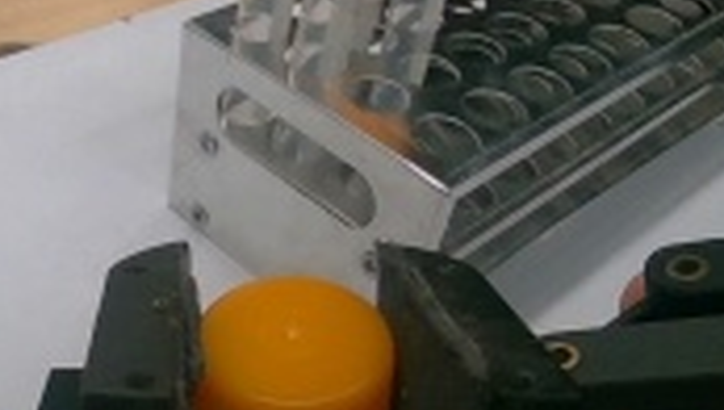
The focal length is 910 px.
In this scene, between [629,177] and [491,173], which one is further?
[629,177]

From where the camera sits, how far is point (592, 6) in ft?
1.089

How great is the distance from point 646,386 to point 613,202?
0.268 meters

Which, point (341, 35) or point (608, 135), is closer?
point (341, 35)

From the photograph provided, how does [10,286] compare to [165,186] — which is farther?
[165,186]

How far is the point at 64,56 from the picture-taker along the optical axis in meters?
0.385

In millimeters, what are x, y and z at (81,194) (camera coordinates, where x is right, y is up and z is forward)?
(-101, 4, 318)

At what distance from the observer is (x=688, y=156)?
0.420 metres

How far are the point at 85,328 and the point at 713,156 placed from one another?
0.283 meters

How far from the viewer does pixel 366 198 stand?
0.261 meters

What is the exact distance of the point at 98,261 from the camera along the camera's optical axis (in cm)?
29.3

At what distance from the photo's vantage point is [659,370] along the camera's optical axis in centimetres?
12.1

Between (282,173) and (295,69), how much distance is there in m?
0.032

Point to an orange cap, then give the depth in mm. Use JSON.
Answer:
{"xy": [299, 378], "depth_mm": 90}

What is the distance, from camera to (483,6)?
32.2cm

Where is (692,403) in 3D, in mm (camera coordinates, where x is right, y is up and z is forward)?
(40, -25, 120)

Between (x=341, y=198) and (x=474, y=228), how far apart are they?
0.126 feet

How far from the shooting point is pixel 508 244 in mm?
300
